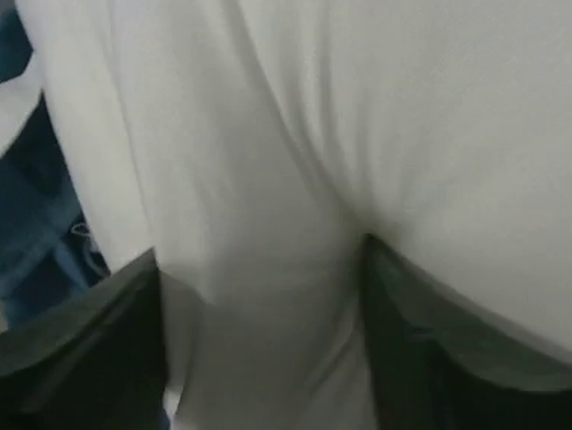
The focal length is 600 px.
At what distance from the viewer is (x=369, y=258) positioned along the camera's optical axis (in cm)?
13.1

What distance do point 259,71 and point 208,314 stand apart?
5.2 cm

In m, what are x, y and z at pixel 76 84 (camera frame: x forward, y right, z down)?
(0.156, -0.056, -0.035)

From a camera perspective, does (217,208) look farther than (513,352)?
Yes

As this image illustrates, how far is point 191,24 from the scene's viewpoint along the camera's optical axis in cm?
11.9

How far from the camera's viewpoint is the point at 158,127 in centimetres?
12.3

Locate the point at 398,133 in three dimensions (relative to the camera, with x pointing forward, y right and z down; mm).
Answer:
(111, 21, -15)

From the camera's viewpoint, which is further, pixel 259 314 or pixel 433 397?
pixel 259 314

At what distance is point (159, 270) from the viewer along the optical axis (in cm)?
13.1

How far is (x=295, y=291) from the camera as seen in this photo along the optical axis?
0.414 feet

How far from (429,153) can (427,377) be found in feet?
0.138

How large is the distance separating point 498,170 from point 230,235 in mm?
54

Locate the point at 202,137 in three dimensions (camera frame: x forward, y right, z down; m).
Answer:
(0.120, -0.017, -0.016)

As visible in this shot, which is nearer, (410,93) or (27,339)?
(27,339)

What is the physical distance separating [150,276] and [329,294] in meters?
0.038

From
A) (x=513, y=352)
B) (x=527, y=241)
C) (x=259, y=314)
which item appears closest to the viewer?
(x=513, y=352)

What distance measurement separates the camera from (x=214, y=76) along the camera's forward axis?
0.390 feet

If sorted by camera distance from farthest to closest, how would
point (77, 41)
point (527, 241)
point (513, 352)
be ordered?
point (77, 41) > point (527, 241) > point (513, 352)

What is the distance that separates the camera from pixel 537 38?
0.097 metres

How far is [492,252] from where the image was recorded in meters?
0.107

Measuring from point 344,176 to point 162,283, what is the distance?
4.8 cm

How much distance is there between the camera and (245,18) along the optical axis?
11.6 centimetres
